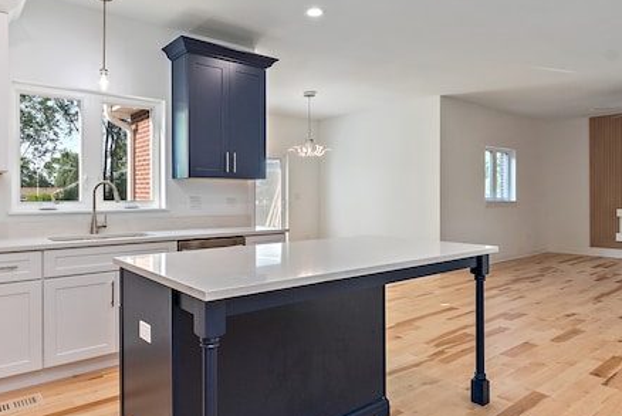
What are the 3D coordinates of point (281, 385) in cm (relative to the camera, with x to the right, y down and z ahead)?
(-14, 80, 200)

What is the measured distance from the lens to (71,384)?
2.77 meters

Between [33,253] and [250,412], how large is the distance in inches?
68.3

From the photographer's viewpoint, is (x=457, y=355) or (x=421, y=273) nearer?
(x=421, y=273)

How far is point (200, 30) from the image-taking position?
3.87m

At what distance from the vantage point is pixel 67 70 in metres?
3.25

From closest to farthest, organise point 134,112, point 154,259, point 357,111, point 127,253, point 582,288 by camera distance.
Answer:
point 154,259
point 127,253
point 134,112
point 582,288
point 357,111

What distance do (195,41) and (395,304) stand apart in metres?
3.34

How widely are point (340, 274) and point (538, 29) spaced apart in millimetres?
3615

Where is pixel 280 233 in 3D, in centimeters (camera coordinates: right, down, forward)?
(-29, 23, 397)

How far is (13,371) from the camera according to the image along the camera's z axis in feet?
8.44

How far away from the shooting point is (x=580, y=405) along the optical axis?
2.65 meters

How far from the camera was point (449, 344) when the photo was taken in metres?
3.62

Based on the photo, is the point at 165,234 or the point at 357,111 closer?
the point at 165,234

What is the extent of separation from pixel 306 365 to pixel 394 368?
1244mm

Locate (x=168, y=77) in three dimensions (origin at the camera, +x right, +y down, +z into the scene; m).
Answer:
(-1.27, -1.16, 3.78)

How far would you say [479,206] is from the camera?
7522 millimetres

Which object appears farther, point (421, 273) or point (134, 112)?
point (134, 112)

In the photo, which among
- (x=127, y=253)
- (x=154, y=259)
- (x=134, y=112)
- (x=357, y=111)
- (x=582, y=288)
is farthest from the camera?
(x=357, y=111)

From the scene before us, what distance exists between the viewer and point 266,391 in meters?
1.94

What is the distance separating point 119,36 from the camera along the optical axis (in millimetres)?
3519

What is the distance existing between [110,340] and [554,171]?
8945 mm

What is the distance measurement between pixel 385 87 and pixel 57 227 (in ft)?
15.4
